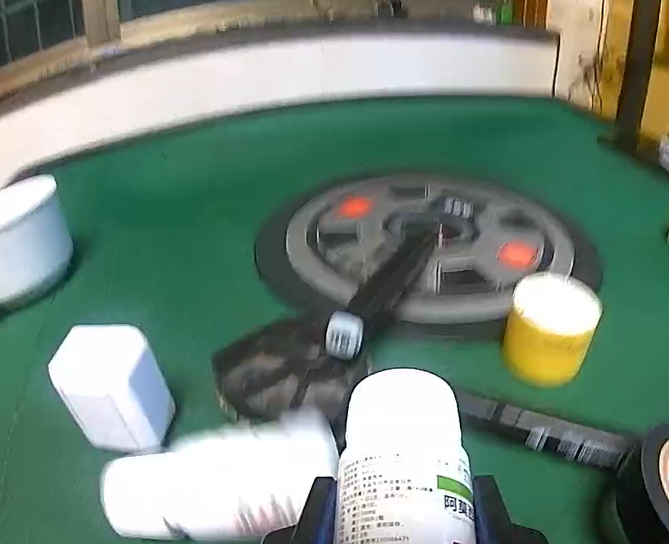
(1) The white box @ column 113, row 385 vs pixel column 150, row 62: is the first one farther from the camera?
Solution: No
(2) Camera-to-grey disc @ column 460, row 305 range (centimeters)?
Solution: 23.9
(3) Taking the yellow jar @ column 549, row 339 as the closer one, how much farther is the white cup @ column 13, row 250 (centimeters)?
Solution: 7.6
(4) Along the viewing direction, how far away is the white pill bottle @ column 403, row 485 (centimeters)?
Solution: 9.2
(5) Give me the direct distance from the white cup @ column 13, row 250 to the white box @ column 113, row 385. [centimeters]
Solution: 17.2
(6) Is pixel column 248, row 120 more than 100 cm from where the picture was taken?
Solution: No
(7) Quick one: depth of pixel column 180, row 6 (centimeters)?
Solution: 118.2
